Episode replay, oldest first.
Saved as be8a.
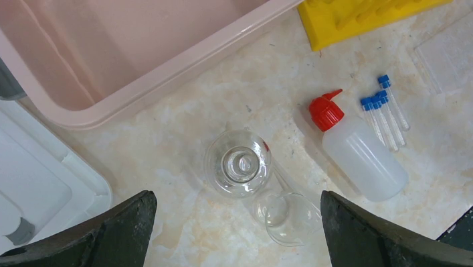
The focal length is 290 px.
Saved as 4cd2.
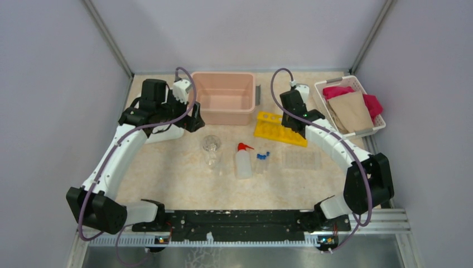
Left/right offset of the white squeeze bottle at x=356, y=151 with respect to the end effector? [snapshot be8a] Right 14.3 centimeters.
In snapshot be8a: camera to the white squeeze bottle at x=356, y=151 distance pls 34.5 centimeters.
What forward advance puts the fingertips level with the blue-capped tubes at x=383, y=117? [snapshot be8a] 22.5 centimeters.
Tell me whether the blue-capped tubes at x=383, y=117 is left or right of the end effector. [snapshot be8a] Right.
